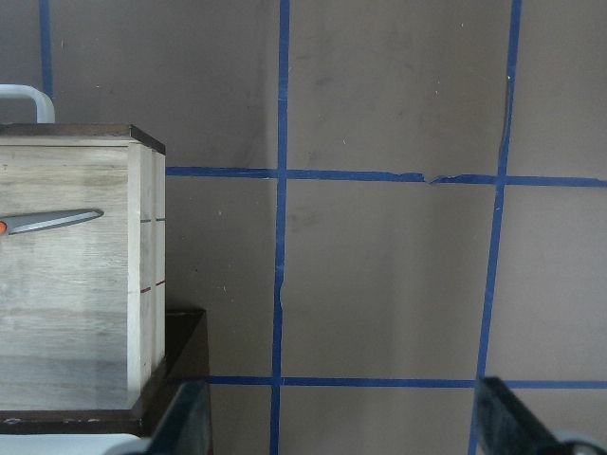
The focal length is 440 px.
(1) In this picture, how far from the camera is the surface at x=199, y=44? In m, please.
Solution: about 0.447 m
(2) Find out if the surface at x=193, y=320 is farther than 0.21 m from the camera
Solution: yes
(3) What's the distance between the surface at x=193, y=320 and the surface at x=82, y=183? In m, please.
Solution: about 0.180 m
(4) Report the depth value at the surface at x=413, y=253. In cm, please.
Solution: about 48.7 cm
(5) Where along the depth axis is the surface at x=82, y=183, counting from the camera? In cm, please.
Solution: about 36.2 cm
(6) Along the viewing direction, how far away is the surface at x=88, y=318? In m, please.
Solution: about 0.365 m
